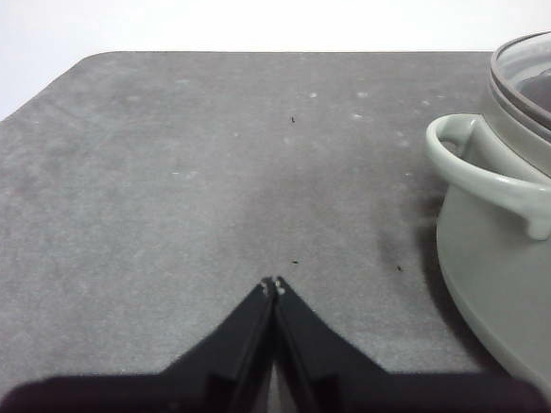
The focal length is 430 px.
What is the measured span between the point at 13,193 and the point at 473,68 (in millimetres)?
623

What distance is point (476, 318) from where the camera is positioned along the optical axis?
0.754 ft

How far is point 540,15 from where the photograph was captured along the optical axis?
71.0 centimetres

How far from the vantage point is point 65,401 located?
2.08 inches

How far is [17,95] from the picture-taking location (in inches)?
30.40

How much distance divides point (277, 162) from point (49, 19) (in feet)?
1.775

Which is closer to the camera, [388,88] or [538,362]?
[538,362]

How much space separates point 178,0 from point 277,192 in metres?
0.474

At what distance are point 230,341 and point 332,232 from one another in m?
0.251

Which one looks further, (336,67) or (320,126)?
(336,67)

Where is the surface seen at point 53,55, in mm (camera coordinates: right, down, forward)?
(-382, -261, 739)

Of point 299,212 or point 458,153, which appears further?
point 299,212

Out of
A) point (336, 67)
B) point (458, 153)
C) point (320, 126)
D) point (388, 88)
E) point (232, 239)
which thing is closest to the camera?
point (458, 153)

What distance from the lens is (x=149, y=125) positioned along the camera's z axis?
499 millimetres

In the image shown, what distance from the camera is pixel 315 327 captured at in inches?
3.80

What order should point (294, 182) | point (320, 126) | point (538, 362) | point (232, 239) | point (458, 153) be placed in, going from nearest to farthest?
point (538, 362)
point (458, 153)
point (232, 239)
point (294, 182)
point (320, 126)

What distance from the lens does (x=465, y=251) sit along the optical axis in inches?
9.28

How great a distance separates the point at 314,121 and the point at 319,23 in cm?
29.5

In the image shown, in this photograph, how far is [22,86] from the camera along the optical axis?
2.508ft

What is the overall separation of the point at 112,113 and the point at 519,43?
0.436m

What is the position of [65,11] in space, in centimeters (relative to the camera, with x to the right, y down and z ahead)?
(-34.4, -32.0, 70.4)

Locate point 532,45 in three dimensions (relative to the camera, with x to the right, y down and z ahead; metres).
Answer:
(0.156, -0.098, 0.262)

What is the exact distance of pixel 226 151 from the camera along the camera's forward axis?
445mm
